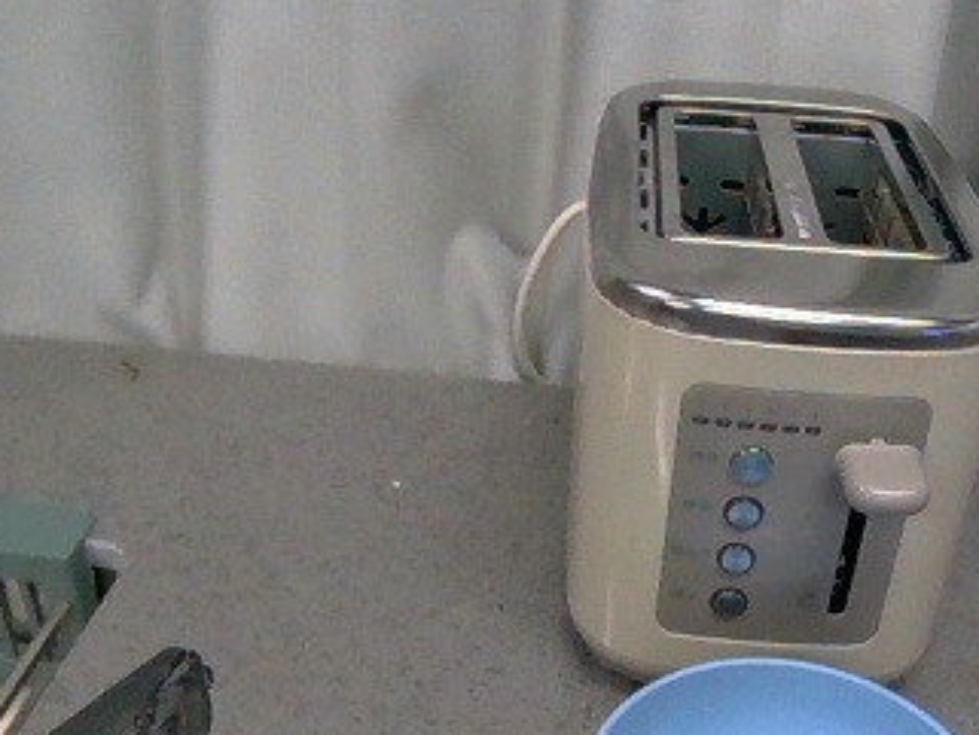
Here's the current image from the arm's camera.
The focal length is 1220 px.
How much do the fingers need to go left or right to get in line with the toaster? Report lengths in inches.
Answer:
right 2.4
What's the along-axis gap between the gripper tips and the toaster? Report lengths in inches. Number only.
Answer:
11.5
